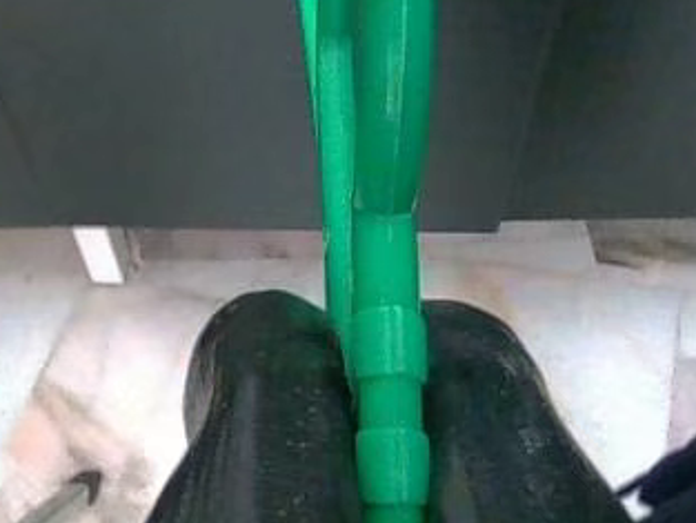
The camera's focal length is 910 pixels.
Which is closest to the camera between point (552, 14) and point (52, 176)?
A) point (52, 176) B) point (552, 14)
B)
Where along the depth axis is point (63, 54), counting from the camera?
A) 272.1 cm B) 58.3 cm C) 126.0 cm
B)
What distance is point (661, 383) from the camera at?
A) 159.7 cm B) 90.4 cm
B)
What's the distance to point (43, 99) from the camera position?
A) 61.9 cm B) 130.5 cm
A)
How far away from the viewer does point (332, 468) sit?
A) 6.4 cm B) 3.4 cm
A)
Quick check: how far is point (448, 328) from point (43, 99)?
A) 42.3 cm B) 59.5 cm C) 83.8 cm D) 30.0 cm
B)
